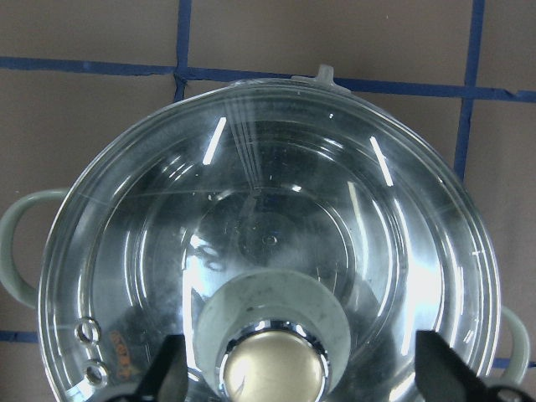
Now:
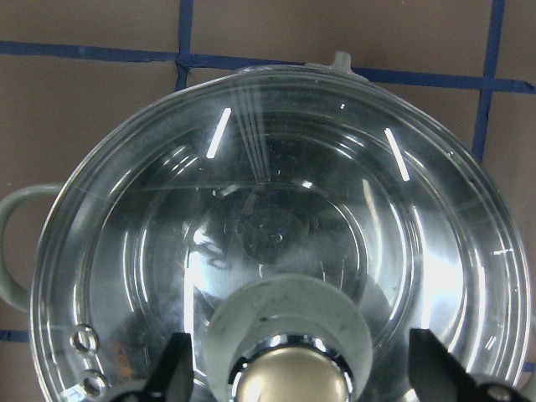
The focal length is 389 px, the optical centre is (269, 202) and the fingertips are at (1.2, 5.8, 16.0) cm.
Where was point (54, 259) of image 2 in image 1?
[60, 259]
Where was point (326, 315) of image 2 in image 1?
[307, 305]
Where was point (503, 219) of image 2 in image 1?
[475, 222]
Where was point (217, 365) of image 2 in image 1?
[208, 352]
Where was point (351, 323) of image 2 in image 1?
[330, 312]
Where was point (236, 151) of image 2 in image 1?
[230, 158]
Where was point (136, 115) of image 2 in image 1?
[136, 125]
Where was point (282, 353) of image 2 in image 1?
[265, 336]
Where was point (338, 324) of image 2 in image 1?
[318, 313]
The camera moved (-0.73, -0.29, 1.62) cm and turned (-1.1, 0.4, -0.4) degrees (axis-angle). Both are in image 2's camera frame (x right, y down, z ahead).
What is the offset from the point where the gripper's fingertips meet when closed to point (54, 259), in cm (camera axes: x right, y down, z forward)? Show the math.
Same point in image 1: (60, 259)
Lens distortion: small
With the camera's turn undone = (60, 259) rotated by (1.1, -0.4, 0.4) degrees = (57, 250)
Shift in y = 250 - 259 = -9 px, too small to triangulate
Depth by eye ~ 17.6 cm
Right of the camera = (x - centre x) * depth / focal length = (54 - 269) * 17.6 / 389 = -9.7 cm
Down from the camera = (y - centre y) * depth / focal length = (259 - 202) * 17.6 / 389 = 2.6 cm
Offset = (right, down, depth) - fingertips = (-9.7, 2.6, 17.6) - (1.2, 5.8, 16.0) = (-10.9, -3.2, 1.6) cm
Between the fingers? no
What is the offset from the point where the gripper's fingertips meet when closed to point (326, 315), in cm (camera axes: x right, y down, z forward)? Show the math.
Same point in image 1: (307, 305)
Lens distortion: small
With the camera's turn undone = (307, 305) rotated by (1.1, -0.4, 0.4) degrees = (303, 297)
Shift in x = 303 - 326 = -23 px
Pixels from centre = 303 - 269 = 34 px
Depth = (focal length * move right - pixels from centre * move ahead) / shift = (389 * (-0.73) - 34 * 1.62) / (-23) = (-283.97 - 55.08) / (-23) = -339.05 / (-23) = 14.7 cm
Right of the camera = (x - centre x) * depth / focal length = (326 - 269) * 14.7 / 389 = 2.2 cm
Down from the camera = (y - centre y) * depth / focal length = (315 - 202) * 14.7 / 389 = 4.3 cm
Offset = (right, down, depth) - fingertips = (2.2, 4.3, 14.7) - (1.2, 5.8, 16.0) = (1.0, -1.5, -1.3) cm
Between the fingers? maybe
